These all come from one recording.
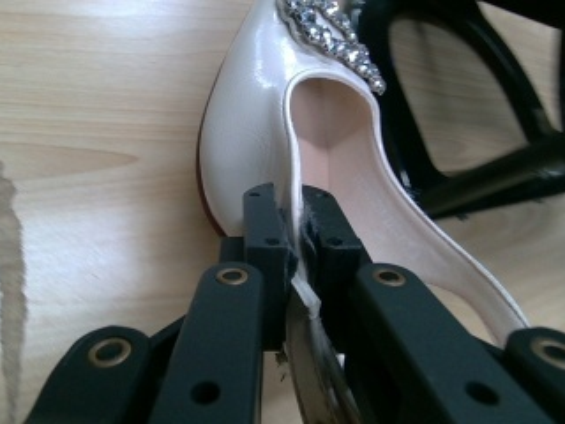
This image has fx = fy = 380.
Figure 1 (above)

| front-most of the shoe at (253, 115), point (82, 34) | The shoe at (253, 115) |
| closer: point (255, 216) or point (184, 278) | Point (255, 216) |
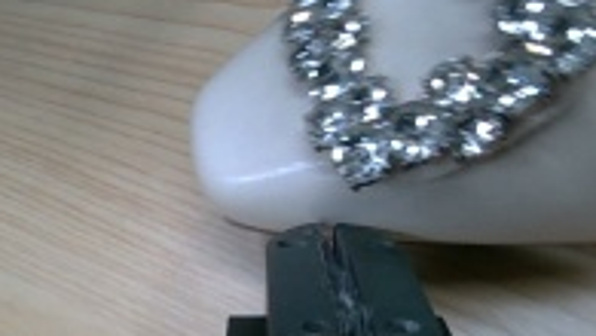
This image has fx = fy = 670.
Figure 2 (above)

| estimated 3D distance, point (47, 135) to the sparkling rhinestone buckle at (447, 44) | 11.3 cm |
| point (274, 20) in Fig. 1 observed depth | 15.4 cm |
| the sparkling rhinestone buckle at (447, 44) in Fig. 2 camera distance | 8.3 cm |
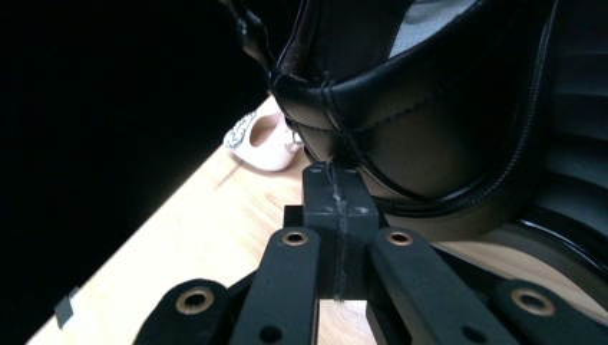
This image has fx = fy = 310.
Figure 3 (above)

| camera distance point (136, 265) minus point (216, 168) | -6.1 cm |
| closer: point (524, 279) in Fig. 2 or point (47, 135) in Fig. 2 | Point (524, 279) in Fig. 2 |
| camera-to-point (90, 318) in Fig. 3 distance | 37.9 cm |
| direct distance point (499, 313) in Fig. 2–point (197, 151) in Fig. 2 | 5.9 cm |
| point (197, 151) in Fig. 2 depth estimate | 11.5 cm |
